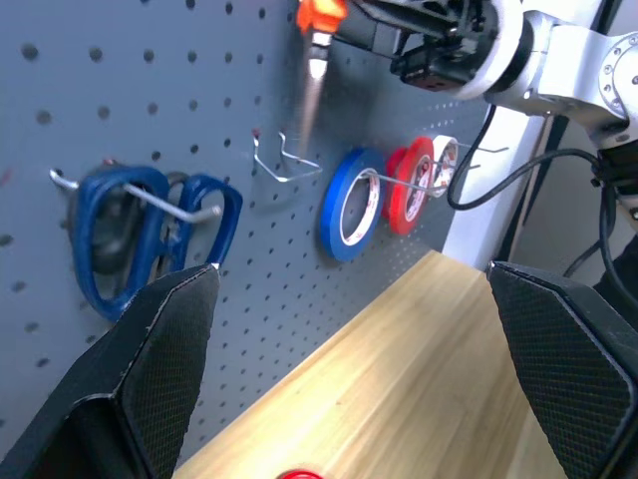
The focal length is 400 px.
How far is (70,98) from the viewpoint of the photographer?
17.0cm

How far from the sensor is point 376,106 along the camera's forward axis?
37.3 centimetres

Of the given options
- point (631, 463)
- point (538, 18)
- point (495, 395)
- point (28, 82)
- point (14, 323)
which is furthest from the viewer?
point (495, 395)

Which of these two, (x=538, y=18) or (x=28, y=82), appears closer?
(x=28, y=82)

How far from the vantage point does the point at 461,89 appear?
0.254m

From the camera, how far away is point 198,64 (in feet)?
0.698

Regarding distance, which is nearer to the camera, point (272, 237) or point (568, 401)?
point (568, 401)

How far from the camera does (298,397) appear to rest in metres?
0.410

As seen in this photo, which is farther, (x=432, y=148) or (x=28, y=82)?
(x=432, y=148)

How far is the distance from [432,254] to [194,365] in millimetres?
674

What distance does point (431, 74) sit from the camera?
24.5 cm

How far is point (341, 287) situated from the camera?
466 mm

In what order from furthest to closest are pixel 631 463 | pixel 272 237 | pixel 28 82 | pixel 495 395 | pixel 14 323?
1. pixel 495 395
2. pixel 272 237
3. pixel 14 323
4. pixel 28 82
5. pixel 631 463

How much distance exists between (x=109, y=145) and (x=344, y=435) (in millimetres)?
329

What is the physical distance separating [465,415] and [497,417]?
3.7 cm

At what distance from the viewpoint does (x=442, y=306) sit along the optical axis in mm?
587

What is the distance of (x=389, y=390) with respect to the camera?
0.435 metres

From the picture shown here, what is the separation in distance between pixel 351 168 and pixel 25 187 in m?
0.247

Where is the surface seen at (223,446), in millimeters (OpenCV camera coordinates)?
(-86, 186, 354)

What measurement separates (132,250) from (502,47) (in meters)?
0.240

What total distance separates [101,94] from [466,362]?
1.559 feet

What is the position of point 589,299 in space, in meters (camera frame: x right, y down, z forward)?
(0.052, 0.011, 0.074)

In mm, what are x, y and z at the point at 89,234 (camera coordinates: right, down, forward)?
(-101, -4, 173)
